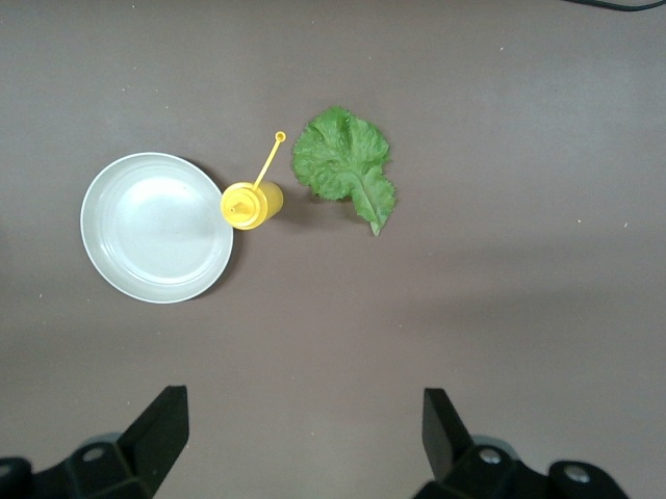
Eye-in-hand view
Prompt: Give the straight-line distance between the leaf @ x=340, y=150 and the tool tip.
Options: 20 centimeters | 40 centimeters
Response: 40 centimeters

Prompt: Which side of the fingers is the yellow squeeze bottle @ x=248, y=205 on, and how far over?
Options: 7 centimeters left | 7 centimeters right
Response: 7 centimeters left

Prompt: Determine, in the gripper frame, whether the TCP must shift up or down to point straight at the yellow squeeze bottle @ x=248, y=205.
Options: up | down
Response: up

